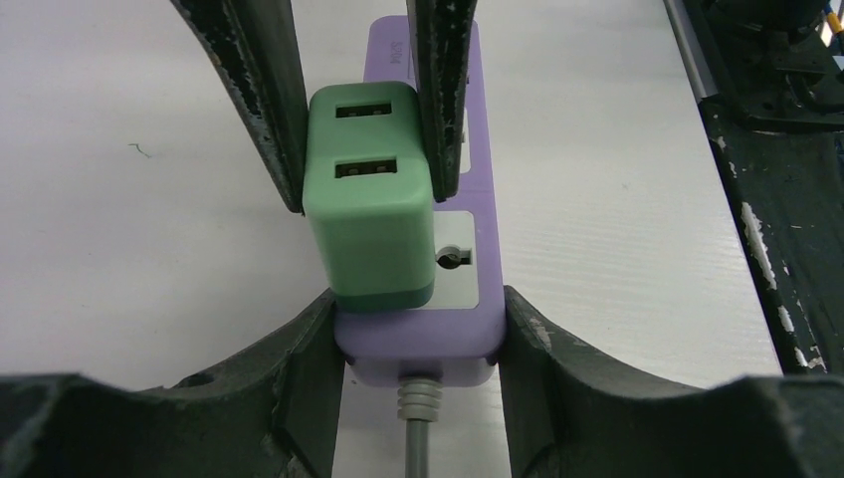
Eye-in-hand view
Q1. If this image were a map with north pointing up, which of the purple power strip or the teal plug would lie further north?
A1. the teal plug

Q2. If you swept your eyes down from the top edge of the picture, which of the teal plug or the purple power strip would you come to first?
A2. the teal plug

